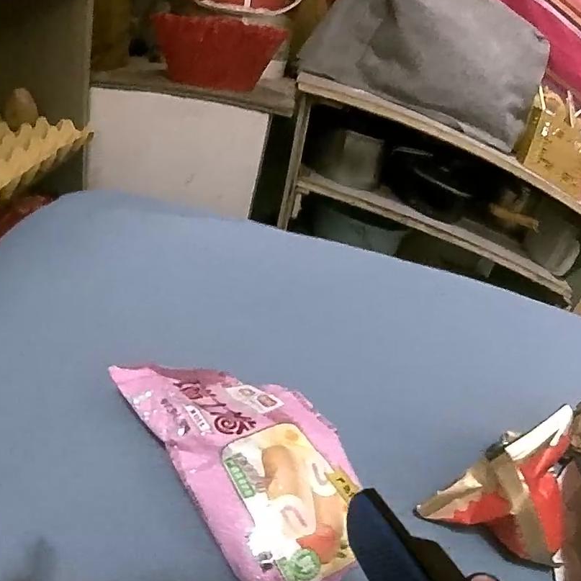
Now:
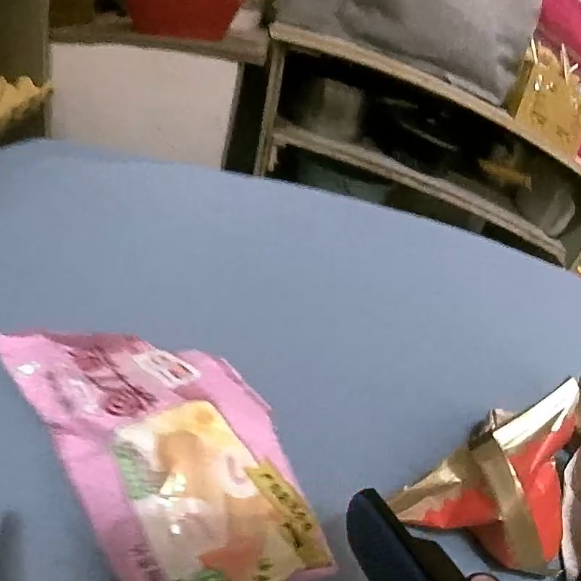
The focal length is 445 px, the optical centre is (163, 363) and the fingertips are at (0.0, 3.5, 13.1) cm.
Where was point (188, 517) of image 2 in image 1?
[287, 510]
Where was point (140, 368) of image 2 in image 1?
[233, 398]
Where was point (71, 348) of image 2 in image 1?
[176, 380]
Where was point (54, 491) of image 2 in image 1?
[165, 495]
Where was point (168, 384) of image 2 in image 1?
[259, 410]
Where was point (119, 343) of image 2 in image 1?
[212, 377]
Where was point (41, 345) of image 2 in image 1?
[150, 376]
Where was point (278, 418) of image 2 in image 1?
[342, 437]
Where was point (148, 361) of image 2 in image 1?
[238, 393]
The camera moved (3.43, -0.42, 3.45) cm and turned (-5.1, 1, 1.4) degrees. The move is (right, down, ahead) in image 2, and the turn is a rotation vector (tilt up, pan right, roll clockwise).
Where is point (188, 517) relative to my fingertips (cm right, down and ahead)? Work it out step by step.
Match in image 1: (287, 510)
Lens distortion: too large to triangulate
Estimated depth ~ 11.2 cm
Right of the camera = (x - centre x) * depth / focal length = (188 - 163) * 11.2 / 445 = 0.6 cm
Down from the camera = (y - centre y) * depth / focal length = (517 - 363) * 11.2 / 445 = 3.9 cm
Offset = (right, down, depth) - fingertips = (0.6, 3.9, 11.2) - (0.0, 3.5, 13.1) = (0.6, 0.4, -1.9) cm
Is that point where the fingertips would close? yes
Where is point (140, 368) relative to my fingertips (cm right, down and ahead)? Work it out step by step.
Match in image 1: (233, 398)
Lens distortion: small
With the camera's turn undone = (233, 398) rotated by (5.1, -1, -1.4) degrees = (225, 357)
Parallax in x = 225 - 140 = 85 px
Pixels from centre = 225 - 163 = 62 px
Depth = (focal length * move right - pixels from centre * move ahead) / parallax = (445 * 3.43 - 62 * 3.45) / 85 = (1526.35 - 213.9) / 85 = 1312.45 / 85 = 15.4 cm
Right of the camera = (x - centre x) * depth / focal length = (140 - 163) * 15.4 / 445 = -0.8 cm
Down from the camera = (y - centre y) * depth / focal length = (368 - 363) * 15.4 / 445 = 0.2 cm
Offset = (right, down, depth) - fingertips = (-0.8, 0.2, 15.4) - (0.0, 3.5, 13.1) = (-0.8, -3.3, 2.3) cm
Is that point where the fingertips would close? no
